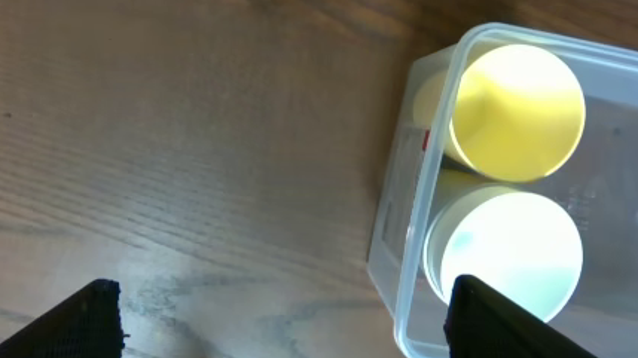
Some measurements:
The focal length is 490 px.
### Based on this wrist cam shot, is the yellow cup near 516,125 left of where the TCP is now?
No

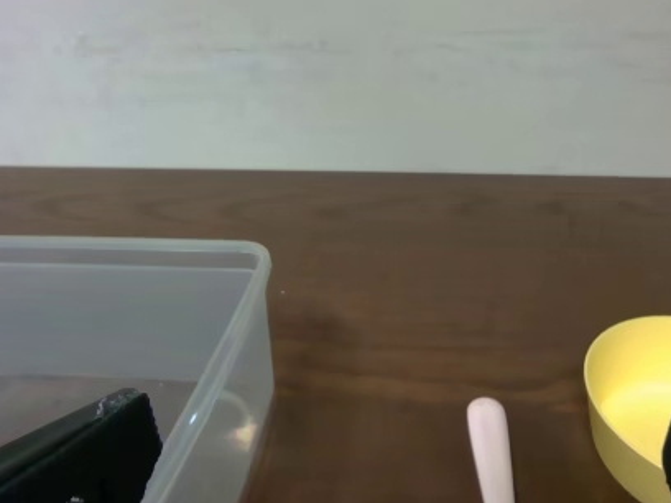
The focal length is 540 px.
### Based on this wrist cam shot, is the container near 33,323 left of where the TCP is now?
Yes

